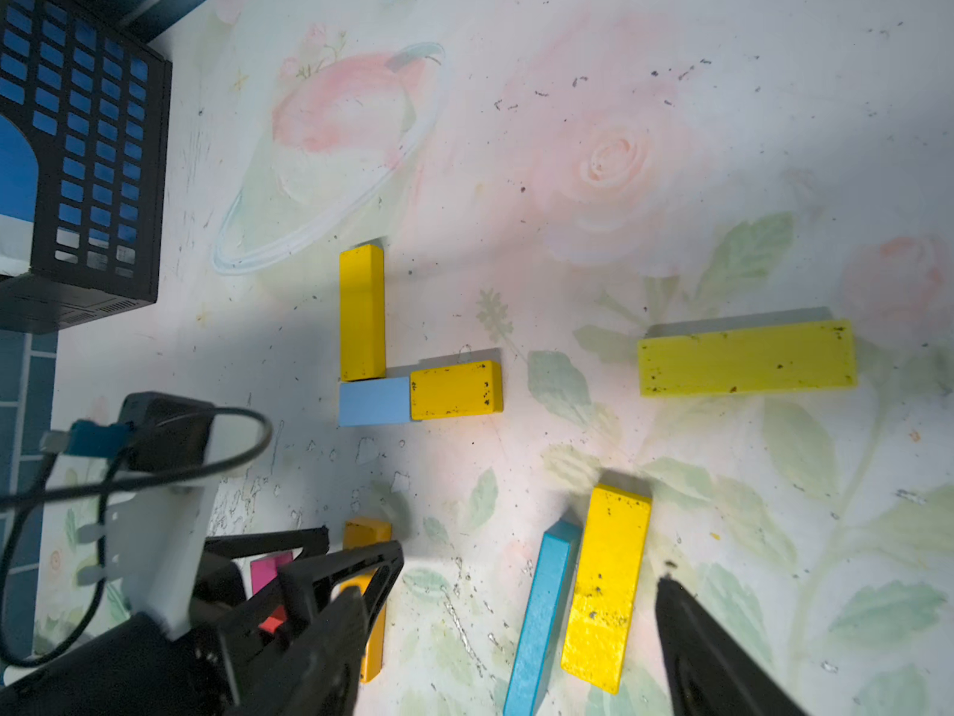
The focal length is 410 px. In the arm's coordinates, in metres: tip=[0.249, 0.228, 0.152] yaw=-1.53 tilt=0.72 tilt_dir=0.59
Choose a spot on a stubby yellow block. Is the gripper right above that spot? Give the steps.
Stubby yellow block: at (613, 536)
Spot straight below the gripper: (603, 501)
Error right in the picture ≈ 0.005 m
Error up in the picture ≈ -0.016 m
Picture right, in the arm's axes = (cos(yaw), sin(yaw)) = (cos(-1.53), sin(-1.53)) = (0.041, -0.999)
Picture up, in the arm's axes = (-sin(yaw), cos(yaw)) = (0.999, 0.041)
Move = error right × picture right + error up × picture up = 0.005 × (0.041, -0.999) + (-0.016) × (0.999, 0.041) = (-0.016, -0.006) m
Goal = tip + move = (0.249, 0.228) + (-0.016, -0.006) = (0.233, 0.222) m
Length of the move = √((-0.016)² + (-0.006)²) = 0.017 m
Lined up (within 0.02 m)? 0.017 < 0.02, so yes
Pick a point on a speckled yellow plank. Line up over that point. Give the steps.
Speckled yellow plank: at (456, 391)
Spot straight below the gripper: (603, 501)
Error right in the picture ≈ -0.087 m
Error up in the picture ≈ 0.056 m
Picture right, in the arm's axes = (cos(yaw), sin(yaw)) = (cos(-1.53), sin(-1.53)) = (0.041, -0.999)
Picture up, in the arm's axes = (-sin(yaw), cos(yaw)) = (0.999, 0.041)
Move = error right × picture right + error up × picture up = -0.087 × (0.041, -0.999) + 0.056 × (0.999, 0.041) = (0.052, 0.089) m
Goal = tip + move = (0.249, 0.228) + (0.052, 0.089) = (0.301, 0.317) m
Length of the move = √(0.052² + 0.089²) = 0.103 m
Already lined up (within 0.02 m)? 0.103 ≥ 0.02, so no
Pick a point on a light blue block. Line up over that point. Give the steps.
Light blue block: at (372, 401)
Spot straight below the gripper: (603, 501)
Error right in the picture ≈ -0.151 m
Error up in the picture ≈ 0.050 m
Picture right, in the arm's axes = (cos(yaw), sin(yaw)) = (cos(-1.53), sin(-1.53)) = (0.041, -0.999)
Picture up, in the arm's axes = (-sin(yaw), cos(yaw)) = (0.999, 0.041)
Move = error right × picture right + error up × picture up = -0.151 × (0.041, -0.999) + 0.050 × (0.999, 0.041) = (0.044, 0.153) m
Goal = tip + move = (0.249, 0.228) + (0.044, 0.153) = (0.293, 0.381) m
Length of the move = √(0.044² + 0.153²) = 0.159 m
Already lined up (within 0.02 m)? 0.159 ≥ 0.02, so no
